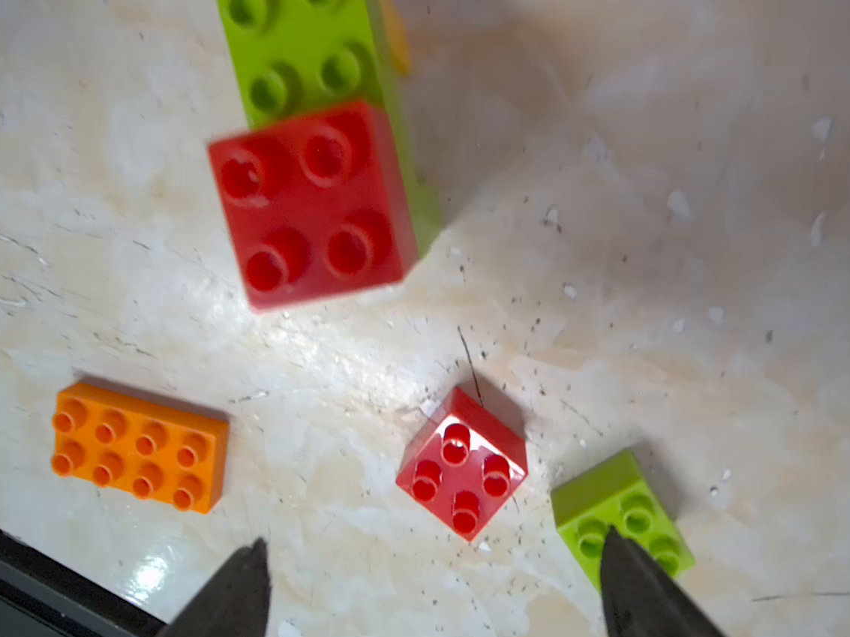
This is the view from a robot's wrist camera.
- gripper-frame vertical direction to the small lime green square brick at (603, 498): down
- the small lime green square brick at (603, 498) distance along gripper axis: 5 centimeters
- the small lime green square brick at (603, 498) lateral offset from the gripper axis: 5 centimeters right
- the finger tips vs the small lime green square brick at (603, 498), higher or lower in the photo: lower
